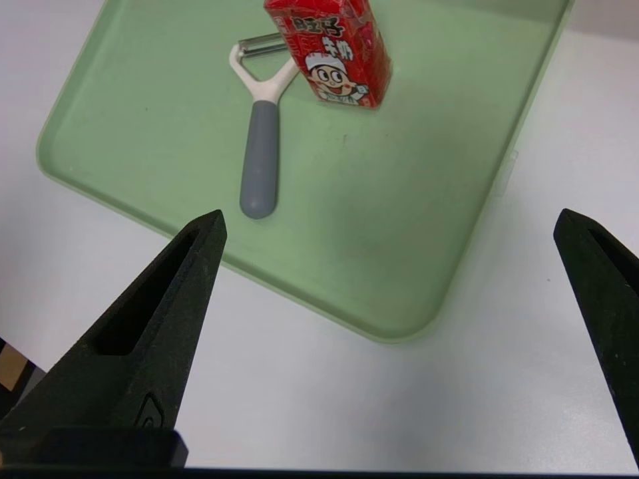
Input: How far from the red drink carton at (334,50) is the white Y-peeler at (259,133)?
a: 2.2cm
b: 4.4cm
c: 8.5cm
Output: c: 8.5cm
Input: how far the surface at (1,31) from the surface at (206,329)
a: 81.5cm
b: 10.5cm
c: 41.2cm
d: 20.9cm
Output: c: 41.2cm
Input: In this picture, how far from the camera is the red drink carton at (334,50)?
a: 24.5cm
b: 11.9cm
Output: a: 24.5cm
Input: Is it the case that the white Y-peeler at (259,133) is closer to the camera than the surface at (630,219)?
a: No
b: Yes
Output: a: No
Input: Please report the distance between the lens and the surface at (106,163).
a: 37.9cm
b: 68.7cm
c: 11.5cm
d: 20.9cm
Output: a: 37.9cm
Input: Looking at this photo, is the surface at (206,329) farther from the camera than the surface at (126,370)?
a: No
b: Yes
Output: b: Yes
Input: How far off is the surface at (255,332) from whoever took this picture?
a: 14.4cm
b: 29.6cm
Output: b: 29.6cm
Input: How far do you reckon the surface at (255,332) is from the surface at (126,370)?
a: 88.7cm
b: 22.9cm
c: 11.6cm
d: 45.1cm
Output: b: 22.9cm
